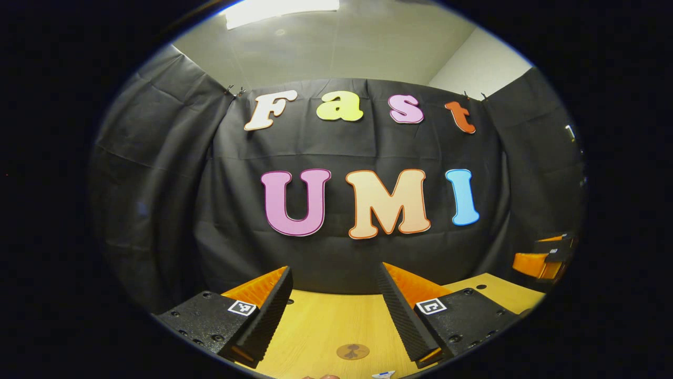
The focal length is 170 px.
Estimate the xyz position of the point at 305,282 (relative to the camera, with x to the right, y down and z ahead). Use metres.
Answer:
(-0.136, 0.436, 0.615)

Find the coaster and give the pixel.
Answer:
[353, 351]

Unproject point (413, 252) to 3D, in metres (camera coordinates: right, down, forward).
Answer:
(0.316, 0.281, 0.605)

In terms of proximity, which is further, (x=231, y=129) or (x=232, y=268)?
(x=231, y=129)

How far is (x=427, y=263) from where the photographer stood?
0.588 m

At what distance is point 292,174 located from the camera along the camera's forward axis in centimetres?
67.1

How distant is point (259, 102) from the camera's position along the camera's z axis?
2.670 feet

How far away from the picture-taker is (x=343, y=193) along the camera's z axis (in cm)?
65.0

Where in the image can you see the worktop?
[326,326]

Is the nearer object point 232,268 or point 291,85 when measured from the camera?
point 232,268

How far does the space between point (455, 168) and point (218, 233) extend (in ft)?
3.767

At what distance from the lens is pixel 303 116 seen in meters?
0.769

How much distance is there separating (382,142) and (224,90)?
1.141m

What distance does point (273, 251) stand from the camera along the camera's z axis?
2.043ft

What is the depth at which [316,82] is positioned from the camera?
851mm

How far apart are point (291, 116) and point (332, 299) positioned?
99.5 cm

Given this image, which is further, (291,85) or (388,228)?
(291,85)

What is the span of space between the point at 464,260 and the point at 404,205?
1.530 feet

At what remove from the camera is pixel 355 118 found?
75.4cm
